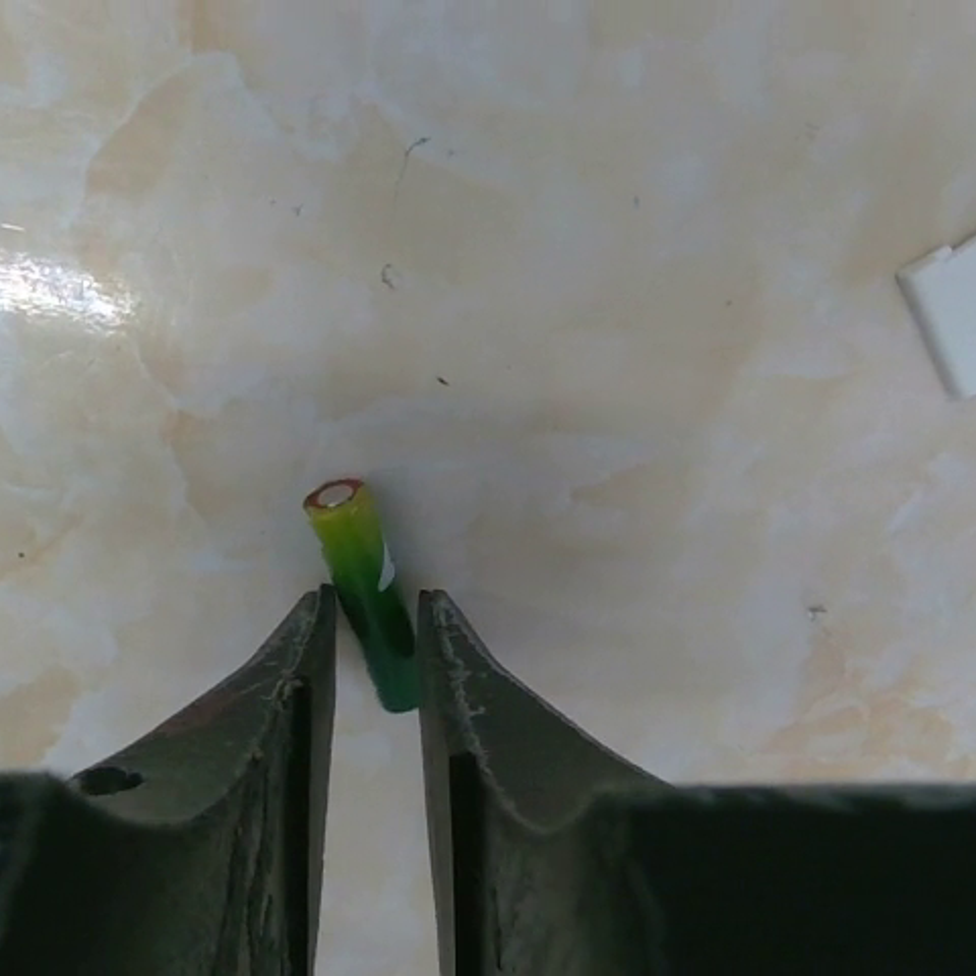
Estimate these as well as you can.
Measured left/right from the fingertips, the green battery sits 5 mm to the left.
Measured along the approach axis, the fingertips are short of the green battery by 8 mm.
